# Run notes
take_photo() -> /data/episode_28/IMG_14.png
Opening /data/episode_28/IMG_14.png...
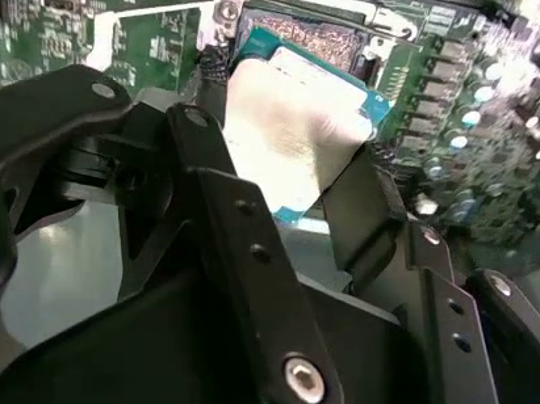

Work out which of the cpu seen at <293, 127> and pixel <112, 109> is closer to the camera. Pixel <112, 109>.
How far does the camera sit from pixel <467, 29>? 9.4 inches.
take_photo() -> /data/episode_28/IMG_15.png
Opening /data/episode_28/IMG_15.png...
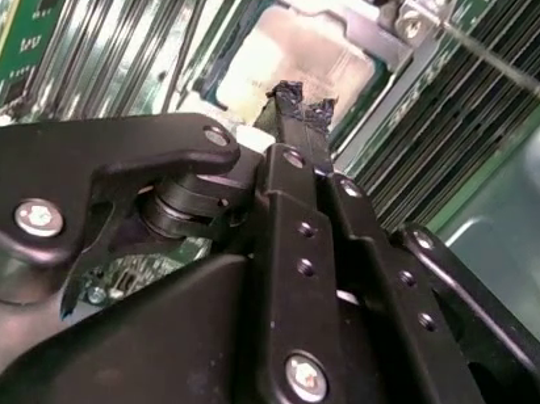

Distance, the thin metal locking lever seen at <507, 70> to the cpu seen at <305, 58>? 2.8 inches.
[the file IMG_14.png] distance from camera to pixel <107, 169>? 4.0 inches.
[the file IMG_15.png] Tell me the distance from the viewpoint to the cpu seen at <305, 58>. 6.6 inches.
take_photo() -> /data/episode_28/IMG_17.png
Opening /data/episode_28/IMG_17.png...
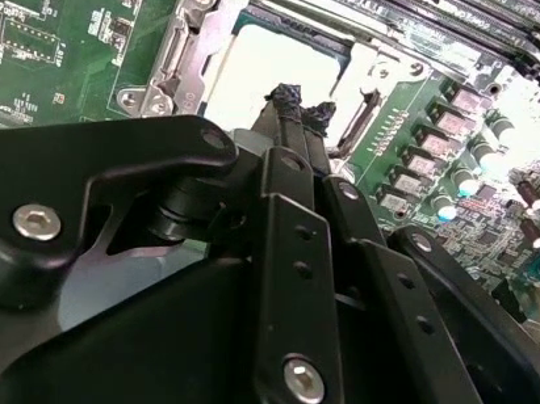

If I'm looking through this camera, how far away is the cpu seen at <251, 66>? 7.2 inches.
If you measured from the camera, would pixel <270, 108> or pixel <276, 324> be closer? Pixel <276, 324>.
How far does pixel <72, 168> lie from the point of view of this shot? 3.2 inches.
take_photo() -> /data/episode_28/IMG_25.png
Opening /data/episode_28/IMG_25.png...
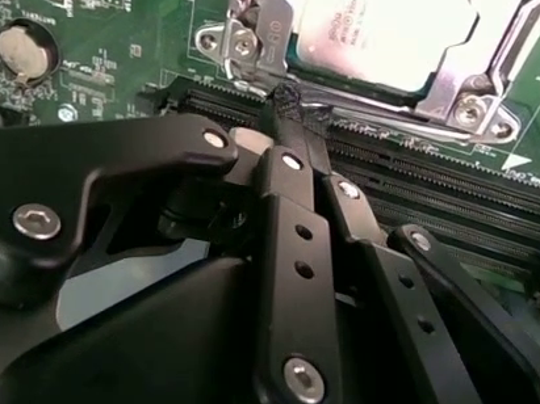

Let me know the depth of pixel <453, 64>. 5.6 inches.
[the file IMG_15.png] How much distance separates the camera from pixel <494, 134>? 7.7 inches.
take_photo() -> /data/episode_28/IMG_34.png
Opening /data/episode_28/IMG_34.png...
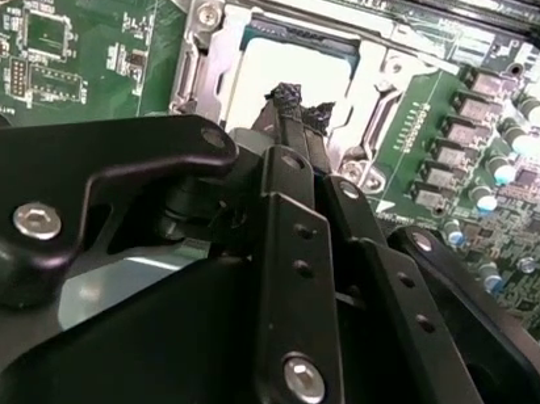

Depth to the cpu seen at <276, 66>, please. 7.2 inches.
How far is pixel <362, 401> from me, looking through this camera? 3.0 inches.
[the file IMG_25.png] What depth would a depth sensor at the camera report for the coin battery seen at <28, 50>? 6.9 inches.
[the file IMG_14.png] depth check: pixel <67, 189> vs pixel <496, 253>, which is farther Pixel <496, 253>.
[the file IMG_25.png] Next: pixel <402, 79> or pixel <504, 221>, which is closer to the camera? Pixel <402, 79>.
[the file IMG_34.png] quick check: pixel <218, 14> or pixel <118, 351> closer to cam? Pixel <118, 351>.
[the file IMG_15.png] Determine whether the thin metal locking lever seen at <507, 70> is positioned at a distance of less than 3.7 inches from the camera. No.
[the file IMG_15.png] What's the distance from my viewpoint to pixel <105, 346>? 2.5 inches.
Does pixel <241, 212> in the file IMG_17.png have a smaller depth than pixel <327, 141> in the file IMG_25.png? Yes.
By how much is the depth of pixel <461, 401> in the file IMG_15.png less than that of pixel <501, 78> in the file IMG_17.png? 4.8 inches.
